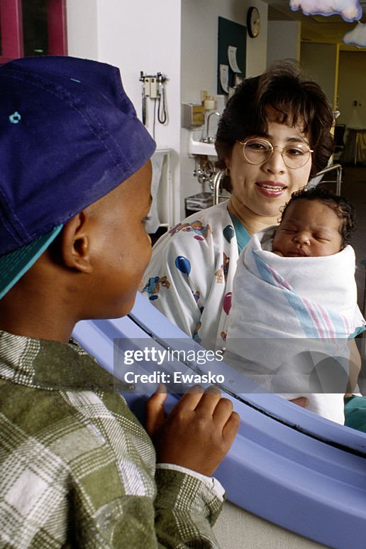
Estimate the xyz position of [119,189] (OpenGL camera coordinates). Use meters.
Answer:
(-0.04, 0.05, -0.38)

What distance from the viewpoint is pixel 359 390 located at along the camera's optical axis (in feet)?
2.44

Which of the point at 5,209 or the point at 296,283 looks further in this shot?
the point at 296,283

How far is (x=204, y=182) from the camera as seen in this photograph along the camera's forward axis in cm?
344

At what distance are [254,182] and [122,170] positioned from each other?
0.55 m

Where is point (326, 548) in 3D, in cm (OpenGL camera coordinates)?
(11, -21, -48)

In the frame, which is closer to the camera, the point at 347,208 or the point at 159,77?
the point at 347,208

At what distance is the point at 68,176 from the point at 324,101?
63cm

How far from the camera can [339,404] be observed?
2.23ft

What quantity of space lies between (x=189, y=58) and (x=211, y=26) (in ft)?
1.30

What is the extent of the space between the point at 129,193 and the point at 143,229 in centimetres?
4

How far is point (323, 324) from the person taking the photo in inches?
29.2

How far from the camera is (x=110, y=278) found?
402 mm

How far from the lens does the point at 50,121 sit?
348 millimetres

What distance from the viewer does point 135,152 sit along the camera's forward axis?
1.25 feet

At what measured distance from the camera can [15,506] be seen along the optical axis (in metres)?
0.33

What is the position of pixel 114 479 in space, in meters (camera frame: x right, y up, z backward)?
(-0.04, -0.12, -0.35)

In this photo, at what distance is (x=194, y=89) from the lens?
456 cm

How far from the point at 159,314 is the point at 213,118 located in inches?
166

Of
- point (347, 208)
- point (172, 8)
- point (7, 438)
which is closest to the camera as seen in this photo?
point (7, 438)

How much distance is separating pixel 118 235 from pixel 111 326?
153 millimetres

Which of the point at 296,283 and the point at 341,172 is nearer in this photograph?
the point at 296,283

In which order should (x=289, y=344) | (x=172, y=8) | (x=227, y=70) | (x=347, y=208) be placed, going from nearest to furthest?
(x=289, y=344) < (x=347, y=208) < (x=172, y=8) < (x=227, y=70)
